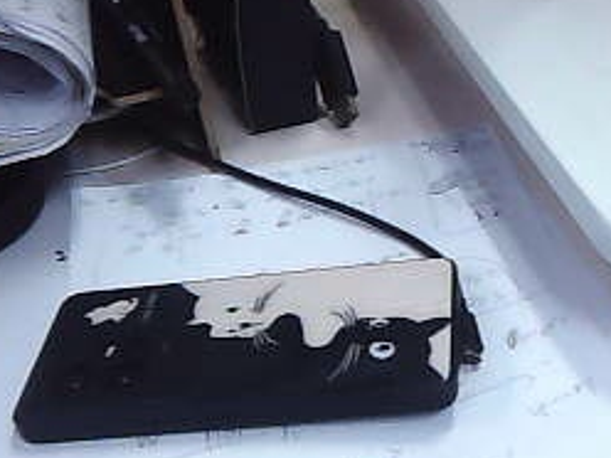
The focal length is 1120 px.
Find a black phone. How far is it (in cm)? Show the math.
Pixel: (326, 343)
Edges: (30, 373), (467, 330)
Span in the image = √((467 - 30)² + (373 - 330)²) = 439 px
Physical span ≈ 16.9 cm
Depth = focal length × physical span / span in the image = 1120 × 16.9 / 439 = 43.1 cm
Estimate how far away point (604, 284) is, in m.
0.462
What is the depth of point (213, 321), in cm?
44.3
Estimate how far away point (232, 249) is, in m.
0.503
